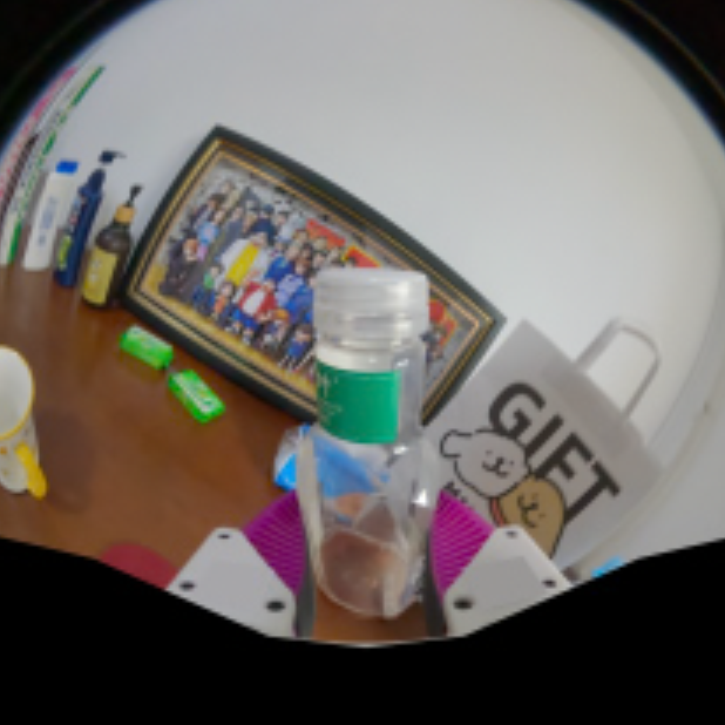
Give the pixel coordinates of a white GIFT bag. (554, 452)
So how far away from us is the spot at (322, 124) in this picture? (in m) Digits only. 0.403
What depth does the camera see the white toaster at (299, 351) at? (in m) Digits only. No white toaster visible.
Point to a brown wooden table. (114, 417)
what is distance of the spot at (600, 248) to the camera
(in m) Digits only. 0.518
